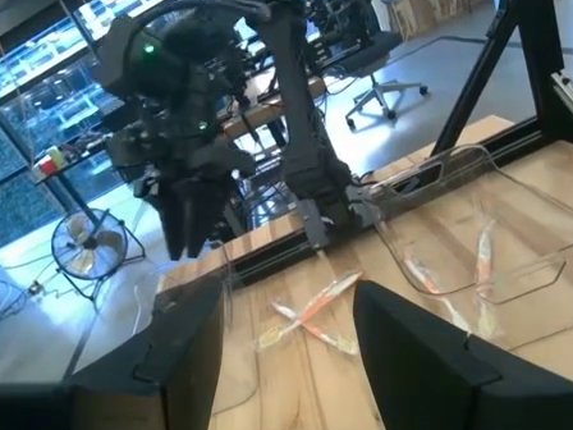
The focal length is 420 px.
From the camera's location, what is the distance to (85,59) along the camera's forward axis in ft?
12.358

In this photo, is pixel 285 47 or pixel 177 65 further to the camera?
pixel 285 47

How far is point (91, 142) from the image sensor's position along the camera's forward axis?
145.06 inches

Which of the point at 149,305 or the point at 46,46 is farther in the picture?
the point at 46,46

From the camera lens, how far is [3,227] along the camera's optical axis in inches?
165.66

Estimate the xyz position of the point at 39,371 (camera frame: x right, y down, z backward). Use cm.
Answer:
(-157.5, 99.9, -250.3)

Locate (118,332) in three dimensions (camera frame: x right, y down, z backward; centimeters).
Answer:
(-104.3, 72.6, -248.6)

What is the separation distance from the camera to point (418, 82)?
3.597m

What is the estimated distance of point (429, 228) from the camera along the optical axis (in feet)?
2.077

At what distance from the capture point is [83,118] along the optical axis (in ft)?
12.921

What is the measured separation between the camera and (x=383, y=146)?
2.941 m

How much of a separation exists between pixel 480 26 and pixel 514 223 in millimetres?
4394

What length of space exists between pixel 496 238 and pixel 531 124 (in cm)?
25.2

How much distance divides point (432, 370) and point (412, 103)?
11.739 ft

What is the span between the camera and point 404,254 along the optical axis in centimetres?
60.9

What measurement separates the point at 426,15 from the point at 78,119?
3.674 meters

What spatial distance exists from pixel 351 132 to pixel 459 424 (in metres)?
3.496

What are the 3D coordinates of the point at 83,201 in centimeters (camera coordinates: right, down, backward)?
(-198.9, -13.0, -392.8)

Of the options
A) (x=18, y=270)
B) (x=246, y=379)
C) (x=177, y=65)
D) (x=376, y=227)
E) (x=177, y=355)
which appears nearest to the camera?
(x=177, y=355)

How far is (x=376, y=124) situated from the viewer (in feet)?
10.947

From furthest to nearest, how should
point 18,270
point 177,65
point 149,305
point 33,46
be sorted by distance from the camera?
point 18,270 → point 33,46 → point 149,305 → point 177,65

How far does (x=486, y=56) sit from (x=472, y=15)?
4.749 m

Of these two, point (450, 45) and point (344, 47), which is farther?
point (450, 45)
